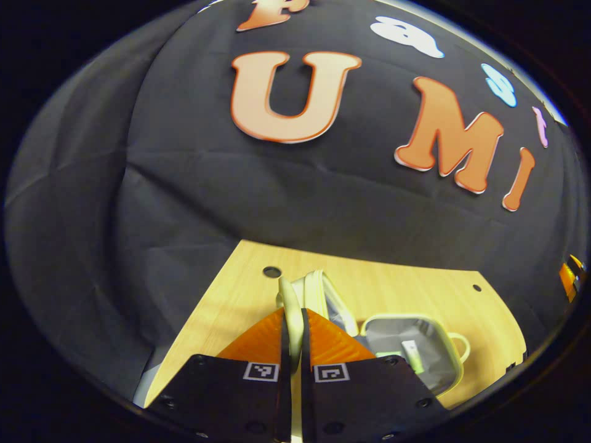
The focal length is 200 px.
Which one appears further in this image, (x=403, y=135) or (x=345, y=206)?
(x=345, y=206)

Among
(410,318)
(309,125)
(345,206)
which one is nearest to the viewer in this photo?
(410,318)

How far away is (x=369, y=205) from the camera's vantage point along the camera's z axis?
0.566m

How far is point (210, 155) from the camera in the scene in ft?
1.716

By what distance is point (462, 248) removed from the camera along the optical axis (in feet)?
1.955

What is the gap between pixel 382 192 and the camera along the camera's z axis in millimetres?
535

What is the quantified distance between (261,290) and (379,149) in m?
0.542

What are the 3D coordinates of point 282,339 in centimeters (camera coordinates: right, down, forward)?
(-0.7, 7.3, 8.9)

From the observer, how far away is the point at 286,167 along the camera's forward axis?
0.541m

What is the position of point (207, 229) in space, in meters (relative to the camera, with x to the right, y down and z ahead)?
(-0.320, 0.030, 0.663)

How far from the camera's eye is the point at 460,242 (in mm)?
586

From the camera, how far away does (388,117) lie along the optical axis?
409 millimetres

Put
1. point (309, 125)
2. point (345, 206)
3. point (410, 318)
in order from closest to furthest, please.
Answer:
1. point (410, 318)
2. point (309, 125)
3. point (345, 206)

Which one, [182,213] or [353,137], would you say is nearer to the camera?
[353,137]

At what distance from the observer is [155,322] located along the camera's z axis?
0.617 meters

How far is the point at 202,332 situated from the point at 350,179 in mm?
576

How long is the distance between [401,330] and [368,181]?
46.6cm

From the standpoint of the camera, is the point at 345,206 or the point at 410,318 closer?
the point at 410,318

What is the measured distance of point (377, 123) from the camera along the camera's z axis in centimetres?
42.8

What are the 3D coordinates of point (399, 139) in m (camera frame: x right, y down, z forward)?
(0.274, -0.248, 0.430)

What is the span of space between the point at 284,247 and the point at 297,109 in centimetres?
52.1

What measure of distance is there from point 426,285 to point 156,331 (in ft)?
3.949

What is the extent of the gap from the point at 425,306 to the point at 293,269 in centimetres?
47.0
